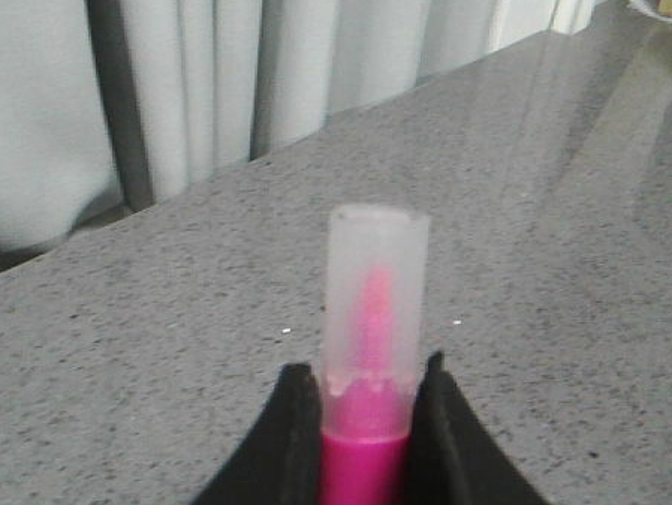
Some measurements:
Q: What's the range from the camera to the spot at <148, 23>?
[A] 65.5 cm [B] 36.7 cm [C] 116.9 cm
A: B
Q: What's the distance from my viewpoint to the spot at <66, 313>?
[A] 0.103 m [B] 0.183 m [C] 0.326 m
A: C
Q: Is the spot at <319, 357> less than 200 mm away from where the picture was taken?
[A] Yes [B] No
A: B
